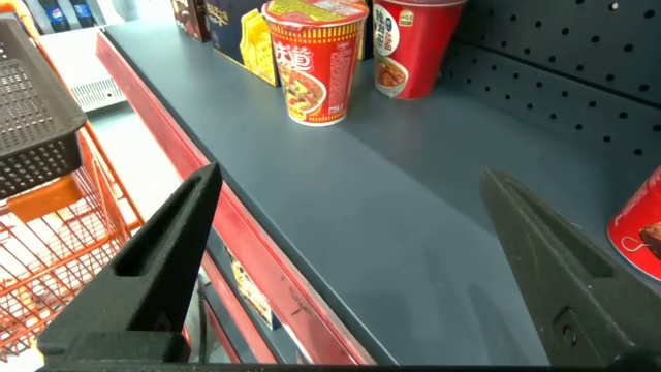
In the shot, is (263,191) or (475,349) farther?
(263,191)

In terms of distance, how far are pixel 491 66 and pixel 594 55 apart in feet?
0.330

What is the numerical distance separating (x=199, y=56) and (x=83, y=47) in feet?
5.369

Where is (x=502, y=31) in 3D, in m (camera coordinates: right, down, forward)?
(0.194, -0.172, 0.380)

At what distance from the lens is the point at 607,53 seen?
12.68 inches

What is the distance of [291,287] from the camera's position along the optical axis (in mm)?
261

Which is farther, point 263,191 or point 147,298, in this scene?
point 263,191

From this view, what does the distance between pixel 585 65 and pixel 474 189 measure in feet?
0.582

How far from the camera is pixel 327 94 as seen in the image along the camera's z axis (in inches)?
14.44

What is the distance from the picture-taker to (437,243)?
270 mm

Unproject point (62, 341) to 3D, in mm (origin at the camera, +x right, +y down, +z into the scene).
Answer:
(-49, 29, 62)

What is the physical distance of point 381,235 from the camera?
276 millimetres

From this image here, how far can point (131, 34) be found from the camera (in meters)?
0.561

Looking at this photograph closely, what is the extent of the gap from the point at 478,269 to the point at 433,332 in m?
0.063

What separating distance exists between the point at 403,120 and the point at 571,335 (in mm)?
330

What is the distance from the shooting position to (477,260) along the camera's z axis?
0.258 meters

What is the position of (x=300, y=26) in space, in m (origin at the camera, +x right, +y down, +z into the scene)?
(-0.027, -0.147, 0.315)

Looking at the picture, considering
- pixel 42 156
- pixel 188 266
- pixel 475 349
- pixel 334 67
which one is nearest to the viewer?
pixel 188 266

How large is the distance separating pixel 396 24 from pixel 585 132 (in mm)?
235

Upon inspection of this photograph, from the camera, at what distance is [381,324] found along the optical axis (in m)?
0.225

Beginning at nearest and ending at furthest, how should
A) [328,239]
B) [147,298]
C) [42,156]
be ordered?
1. [147,298]
2. [328,239]
3. [42,156]

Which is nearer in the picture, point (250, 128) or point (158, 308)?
point (158, 308)

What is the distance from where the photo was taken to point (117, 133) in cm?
173.4
